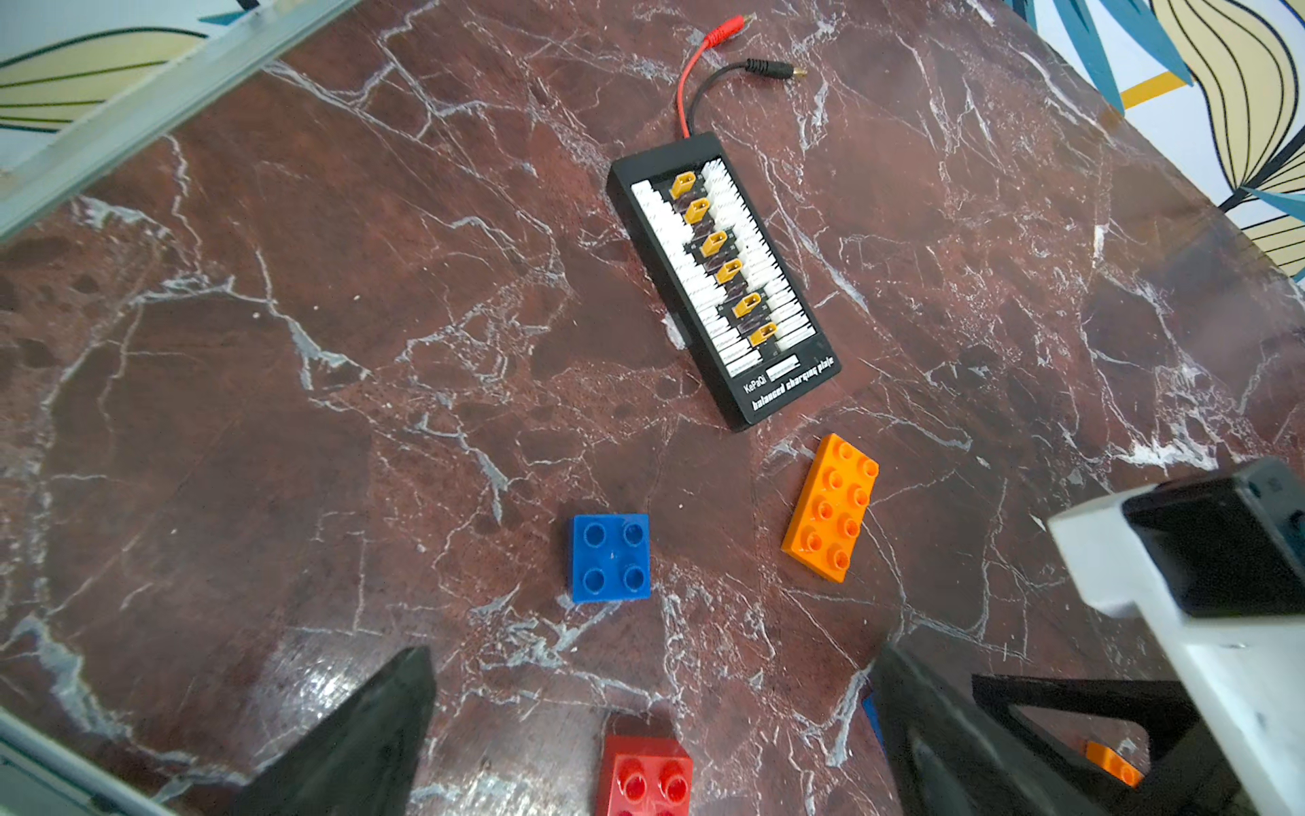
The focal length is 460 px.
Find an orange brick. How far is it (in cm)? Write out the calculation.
Location: (822, 528)
Edge pixels: (810, 568), (854, 448)
Span in pixels = sqrt((854 - 810)**2 + (568 - 448)**2) = 128 px
Actual span ~ 6.3 cm
Depth = focal length * actual span / span in pixels = 460 * 6.3 / 128 = 22.6 cm
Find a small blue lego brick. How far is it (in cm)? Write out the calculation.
Location: (609, 539)
Edge pixels: (571, 558), (650, 558)
Span in pixels = 650 - 571 = 79 px
Actual span ~ 3.2 cm
Depth = focal length * actual span / span in pixels = 460 * 3.2 / 79 = 18.6 cm
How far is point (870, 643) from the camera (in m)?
0.230
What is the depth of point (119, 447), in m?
0.163
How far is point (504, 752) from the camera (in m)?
0.175
